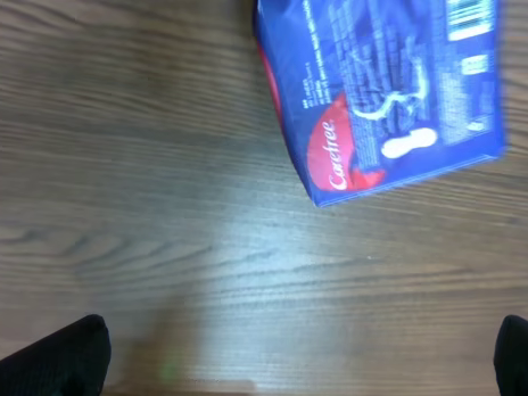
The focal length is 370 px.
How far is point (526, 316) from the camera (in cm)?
36.3
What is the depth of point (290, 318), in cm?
33.9
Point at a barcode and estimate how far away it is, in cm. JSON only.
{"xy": [464, 18], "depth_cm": 17.5}
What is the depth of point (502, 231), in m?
0.310
